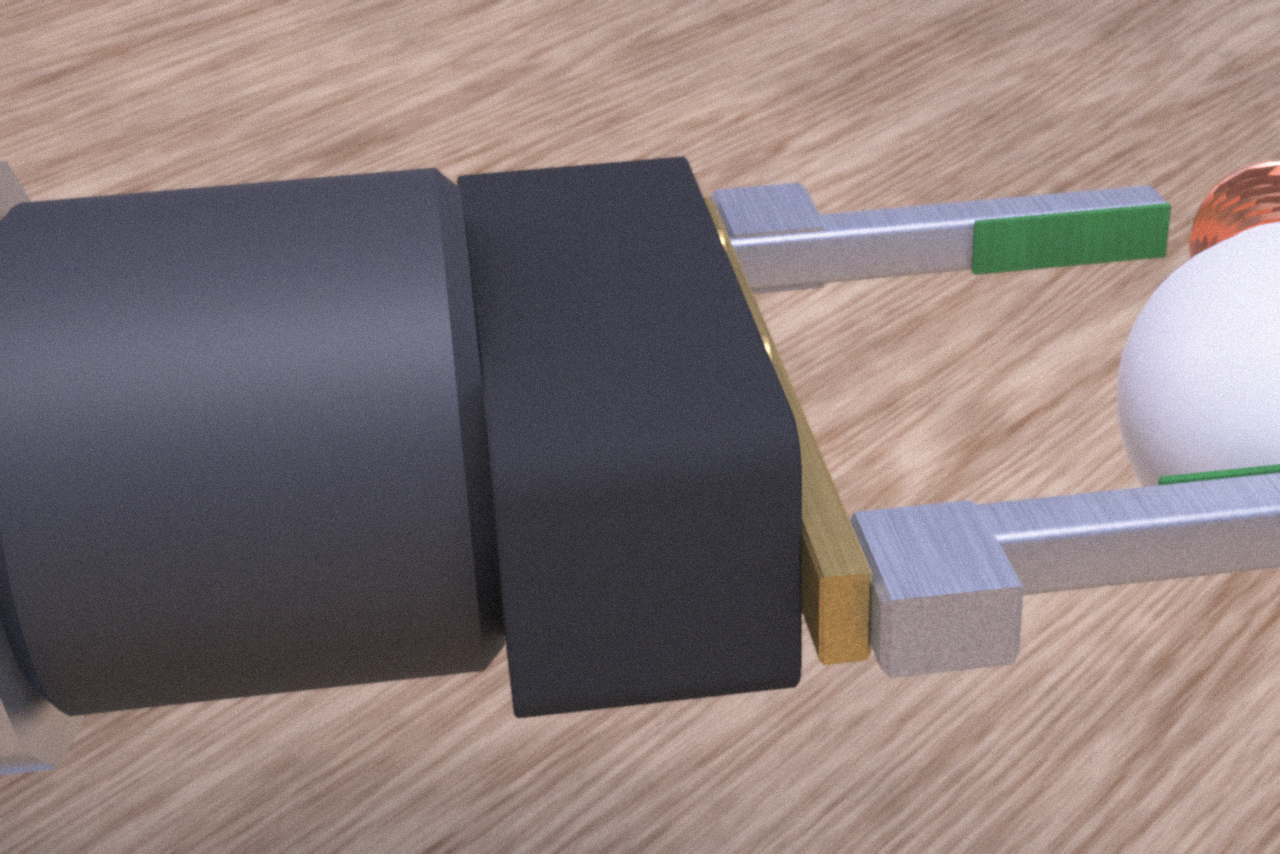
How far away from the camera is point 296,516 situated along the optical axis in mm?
223

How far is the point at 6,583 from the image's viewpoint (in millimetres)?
223

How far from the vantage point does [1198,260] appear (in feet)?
0.820

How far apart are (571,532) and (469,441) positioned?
19 mm

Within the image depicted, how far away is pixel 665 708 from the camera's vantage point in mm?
437

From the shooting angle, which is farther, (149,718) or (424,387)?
(149,718)

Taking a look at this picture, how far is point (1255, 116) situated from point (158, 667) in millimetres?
570

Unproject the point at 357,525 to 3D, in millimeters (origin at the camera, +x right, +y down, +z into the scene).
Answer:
(-33, 12, 225)

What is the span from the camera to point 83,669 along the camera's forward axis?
9.11 inches

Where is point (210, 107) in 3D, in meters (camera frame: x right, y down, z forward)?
(-0.153, -0.114, 0.680)

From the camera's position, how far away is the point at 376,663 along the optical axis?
0.240 meters

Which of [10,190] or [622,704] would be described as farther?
[10,190]

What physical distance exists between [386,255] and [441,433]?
0.92 inches

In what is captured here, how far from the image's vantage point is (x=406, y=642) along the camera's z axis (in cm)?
23.7

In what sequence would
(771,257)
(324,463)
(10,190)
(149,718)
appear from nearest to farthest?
(324,463)
(10,190)
(771,257)
(149,718)

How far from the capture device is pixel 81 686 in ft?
0.770

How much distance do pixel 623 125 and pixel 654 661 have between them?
0.475 meters

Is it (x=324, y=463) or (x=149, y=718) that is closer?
(x=324, y=463)

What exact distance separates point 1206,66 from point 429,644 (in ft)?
1.915

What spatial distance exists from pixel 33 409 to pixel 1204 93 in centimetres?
58.8

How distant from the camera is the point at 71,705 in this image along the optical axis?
240mm

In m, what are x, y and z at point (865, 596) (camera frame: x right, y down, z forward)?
(0.025, 0.019, 0.212)

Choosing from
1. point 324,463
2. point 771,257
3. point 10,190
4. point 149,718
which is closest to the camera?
point 324,463
